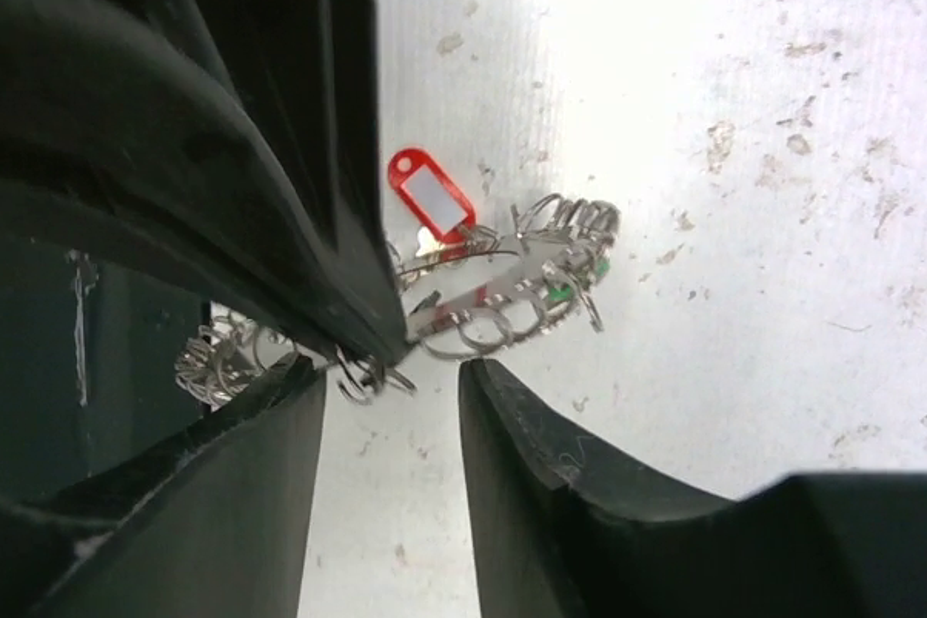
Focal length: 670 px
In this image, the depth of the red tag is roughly 11.9 inches.
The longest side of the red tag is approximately 1.7 inches.
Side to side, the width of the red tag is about 0.9 inches.
